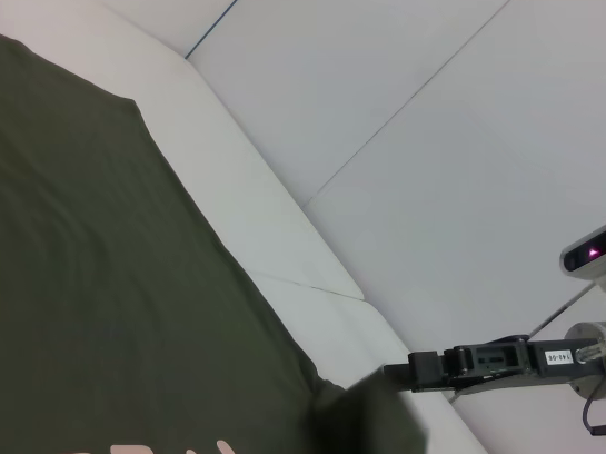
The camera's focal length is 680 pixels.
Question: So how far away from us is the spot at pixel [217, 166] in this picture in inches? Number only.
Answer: 35.1

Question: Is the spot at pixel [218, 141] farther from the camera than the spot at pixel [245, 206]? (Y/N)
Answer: Y.

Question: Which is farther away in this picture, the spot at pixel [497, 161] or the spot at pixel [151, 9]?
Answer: spot at pixel [151, 9]

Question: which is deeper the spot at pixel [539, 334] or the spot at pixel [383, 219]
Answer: spot at pixel [383, 219]

